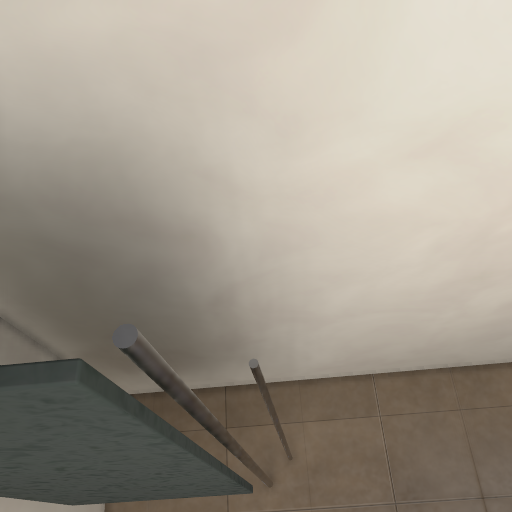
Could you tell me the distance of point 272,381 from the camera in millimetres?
2360

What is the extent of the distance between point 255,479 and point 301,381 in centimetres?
48.8

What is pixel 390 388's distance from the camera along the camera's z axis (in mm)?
2293

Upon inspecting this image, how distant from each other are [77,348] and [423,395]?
60.95 inches

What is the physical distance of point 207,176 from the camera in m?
1.013

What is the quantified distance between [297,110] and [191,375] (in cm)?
160.5

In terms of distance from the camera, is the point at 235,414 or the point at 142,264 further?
the point at 235,414

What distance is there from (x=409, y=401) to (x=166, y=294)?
4.507 ft

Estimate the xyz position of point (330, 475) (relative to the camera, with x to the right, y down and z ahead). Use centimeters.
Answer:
(32.9, 96.8, 213.7)

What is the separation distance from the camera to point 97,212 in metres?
1.101

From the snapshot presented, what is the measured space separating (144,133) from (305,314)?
3.149ft

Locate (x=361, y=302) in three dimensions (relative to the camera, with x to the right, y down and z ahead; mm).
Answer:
(350, 154, 1607)

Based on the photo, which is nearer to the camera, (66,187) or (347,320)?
(66,187)

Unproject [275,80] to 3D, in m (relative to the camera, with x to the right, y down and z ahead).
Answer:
(0.033, -0.293, 0.809)

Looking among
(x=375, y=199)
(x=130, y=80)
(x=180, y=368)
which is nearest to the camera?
(x=130, y=80)

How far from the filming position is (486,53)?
785mm

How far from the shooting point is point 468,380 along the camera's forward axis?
227.0 cm

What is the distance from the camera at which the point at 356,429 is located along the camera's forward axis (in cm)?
221.9

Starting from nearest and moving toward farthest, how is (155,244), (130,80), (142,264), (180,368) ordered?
(130,80), (155,244), (142,264), (180,368)

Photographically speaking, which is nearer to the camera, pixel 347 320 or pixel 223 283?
pixel 223 283

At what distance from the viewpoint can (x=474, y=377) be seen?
227.4cm

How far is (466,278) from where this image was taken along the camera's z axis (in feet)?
4.897

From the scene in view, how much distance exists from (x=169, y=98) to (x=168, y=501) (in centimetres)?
192.0
